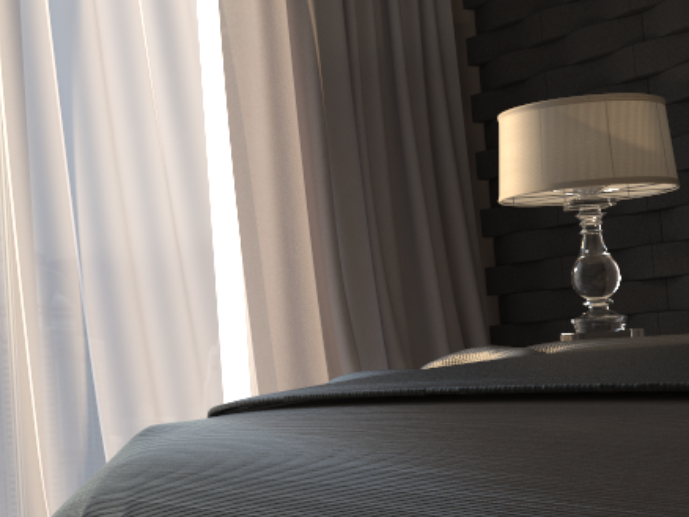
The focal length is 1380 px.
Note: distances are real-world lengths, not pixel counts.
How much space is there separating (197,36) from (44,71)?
587 millimetres

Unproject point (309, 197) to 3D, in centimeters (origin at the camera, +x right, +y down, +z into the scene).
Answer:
(-11, -20, 441)

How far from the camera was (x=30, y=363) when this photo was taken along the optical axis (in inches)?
149

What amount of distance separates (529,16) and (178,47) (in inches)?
46.1

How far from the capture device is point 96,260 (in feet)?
12.9

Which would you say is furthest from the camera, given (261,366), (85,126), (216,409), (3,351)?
(261,366)

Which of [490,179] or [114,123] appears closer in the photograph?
[114,123]

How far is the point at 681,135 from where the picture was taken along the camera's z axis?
396 cm

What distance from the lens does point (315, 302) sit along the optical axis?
4290mm

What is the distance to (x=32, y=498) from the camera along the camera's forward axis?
3659 millimetres

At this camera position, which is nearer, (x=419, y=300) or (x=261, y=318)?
(x=261, y=318)

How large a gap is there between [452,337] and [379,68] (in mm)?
950

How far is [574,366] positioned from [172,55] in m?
2.71

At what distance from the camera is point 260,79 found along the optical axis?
4346 mm

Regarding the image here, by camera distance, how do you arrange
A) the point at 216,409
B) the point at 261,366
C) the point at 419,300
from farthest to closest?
the point at 419,300 → the point at 261,366 → the point at 216,409

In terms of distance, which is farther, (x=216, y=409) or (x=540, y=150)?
(x=540, y=150)

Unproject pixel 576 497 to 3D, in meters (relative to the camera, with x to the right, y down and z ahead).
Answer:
(0.20, 0.21, 1.23)

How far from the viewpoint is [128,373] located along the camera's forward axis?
12.9 ft

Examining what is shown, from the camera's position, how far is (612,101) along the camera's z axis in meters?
3.41

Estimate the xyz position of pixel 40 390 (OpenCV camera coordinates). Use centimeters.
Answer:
(-84, 36, 381)

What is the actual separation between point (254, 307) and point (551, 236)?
3.29ft

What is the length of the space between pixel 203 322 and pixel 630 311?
1283 millimetres

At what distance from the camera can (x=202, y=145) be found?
4179mm
